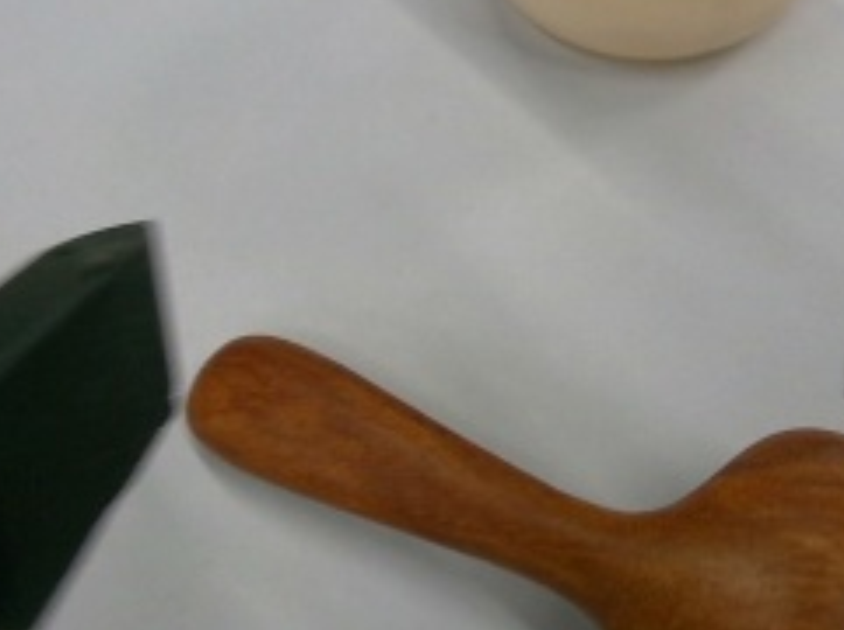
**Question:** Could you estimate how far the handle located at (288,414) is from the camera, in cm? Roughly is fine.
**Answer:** 16 cm

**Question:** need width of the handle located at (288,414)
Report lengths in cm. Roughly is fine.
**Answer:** 2 cm

